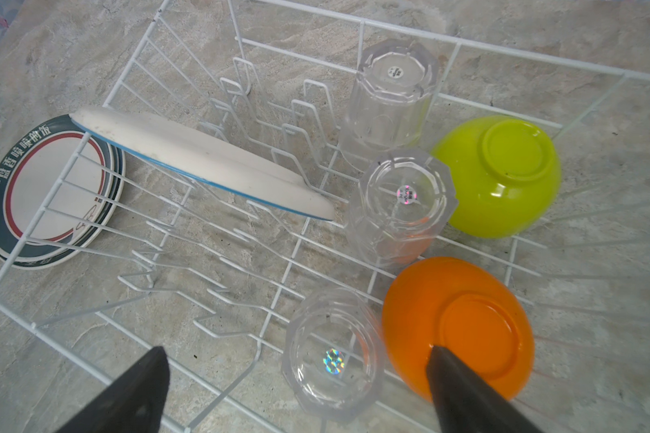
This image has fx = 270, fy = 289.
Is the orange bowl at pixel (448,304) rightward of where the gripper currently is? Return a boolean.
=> true
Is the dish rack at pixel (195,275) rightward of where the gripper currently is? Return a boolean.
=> false
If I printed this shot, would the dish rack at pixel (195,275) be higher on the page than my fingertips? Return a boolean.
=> True.
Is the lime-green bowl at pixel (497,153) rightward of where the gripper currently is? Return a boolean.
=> true
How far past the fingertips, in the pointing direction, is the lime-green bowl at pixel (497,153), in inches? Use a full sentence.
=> The approach-axis offset between the TCP and the lime-green bowl at pixel (497,153) is 6 in.
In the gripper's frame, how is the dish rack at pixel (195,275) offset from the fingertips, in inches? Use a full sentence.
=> Measured from the fingertips in the end effector's frame, the dish rack at pixel (195,275) lies 5 in left, 5 in down and 8 in forward.
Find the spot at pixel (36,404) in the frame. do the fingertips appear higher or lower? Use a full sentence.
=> The fingertips are higher in the frame.
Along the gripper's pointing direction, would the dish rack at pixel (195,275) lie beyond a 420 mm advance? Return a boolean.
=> false
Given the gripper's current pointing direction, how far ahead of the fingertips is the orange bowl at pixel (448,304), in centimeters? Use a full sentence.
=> To be level with the orange bowl at pixel (448,304), the gripper must still advance 9 cm.
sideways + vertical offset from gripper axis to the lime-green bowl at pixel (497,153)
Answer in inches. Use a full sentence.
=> To center the lime-green bowl at pixel (497,153) on the tool axis, the gripper moves 7 in right and 1 in up.
